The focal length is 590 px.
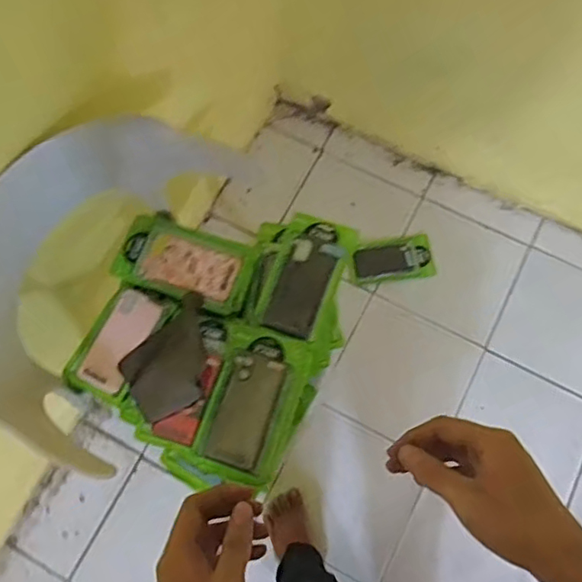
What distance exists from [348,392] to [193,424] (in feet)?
1.877

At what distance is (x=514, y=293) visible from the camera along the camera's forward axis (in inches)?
55.86

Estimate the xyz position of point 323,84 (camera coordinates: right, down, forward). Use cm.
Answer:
(8.1, -52.0, 148.0)

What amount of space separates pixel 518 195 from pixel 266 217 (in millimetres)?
633

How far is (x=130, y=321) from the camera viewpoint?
932mm

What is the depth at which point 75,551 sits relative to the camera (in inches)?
50.42

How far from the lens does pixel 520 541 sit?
0.361 metres

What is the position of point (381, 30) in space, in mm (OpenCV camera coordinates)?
(197, -570, 1282)

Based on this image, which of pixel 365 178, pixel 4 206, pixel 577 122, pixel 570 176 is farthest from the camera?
pixel 365 178

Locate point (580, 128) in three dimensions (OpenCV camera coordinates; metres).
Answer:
(0.594, -0.334, 1.204)

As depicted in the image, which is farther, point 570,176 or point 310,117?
point 310,117

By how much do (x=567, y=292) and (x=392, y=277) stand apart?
422mm

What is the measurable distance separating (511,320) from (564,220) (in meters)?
0.287

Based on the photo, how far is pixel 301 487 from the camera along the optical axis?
1.290 m

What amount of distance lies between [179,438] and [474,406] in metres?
0.787

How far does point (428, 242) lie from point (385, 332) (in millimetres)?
252

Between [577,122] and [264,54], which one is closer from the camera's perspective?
[577,122]

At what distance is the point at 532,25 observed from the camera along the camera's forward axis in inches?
42.43

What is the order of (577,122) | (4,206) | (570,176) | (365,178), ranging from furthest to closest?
(365,178)
(570,176)
(577,122)
(4,206)

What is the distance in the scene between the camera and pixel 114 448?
1.336 meters

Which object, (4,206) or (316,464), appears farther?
(316,464)

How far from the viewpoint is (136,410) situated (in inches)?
34.90

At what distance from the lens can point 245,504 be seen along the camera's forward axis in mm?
414
